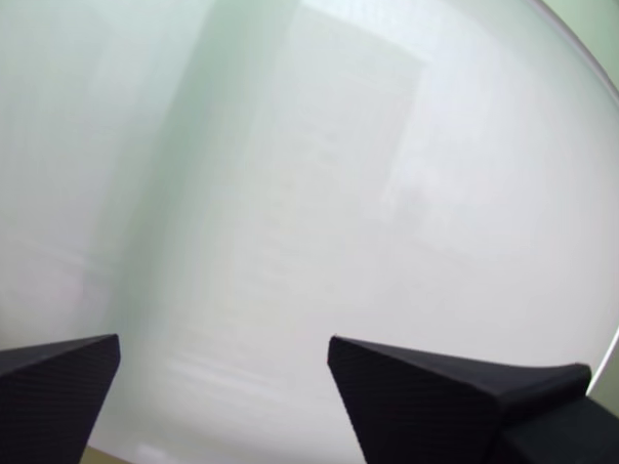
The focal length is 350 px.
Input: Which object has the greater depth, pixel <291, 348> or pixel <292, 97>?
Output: pixel <291, 348>
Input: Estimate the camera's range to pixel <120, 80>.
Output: 17.7 inches
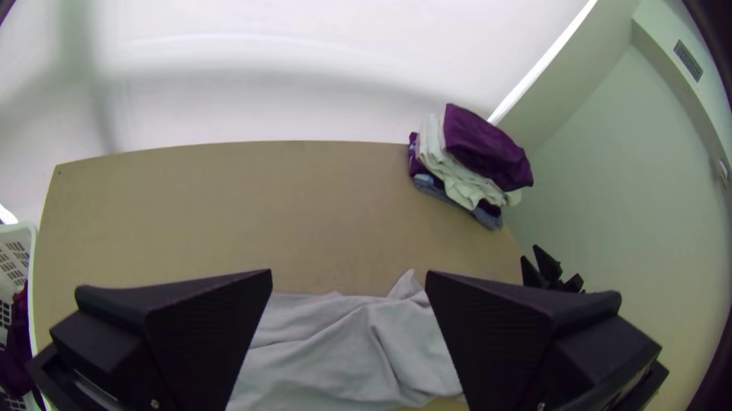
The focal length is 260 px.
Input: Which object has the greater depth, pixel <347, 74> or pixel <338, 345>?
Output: pixel <347, 74>
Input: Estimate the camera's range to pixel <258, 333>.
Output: 12.6 inches
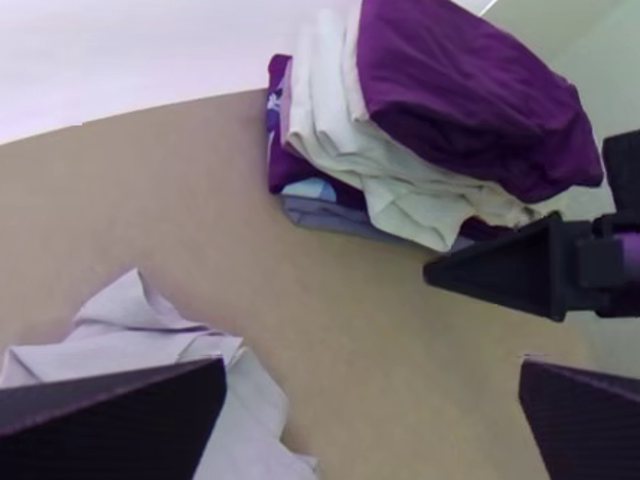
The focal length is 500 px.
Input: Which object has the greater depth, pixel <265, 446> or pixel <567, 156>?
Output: pixel <567, 156>
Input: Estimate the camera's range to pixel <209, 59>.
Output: 20.7 inches
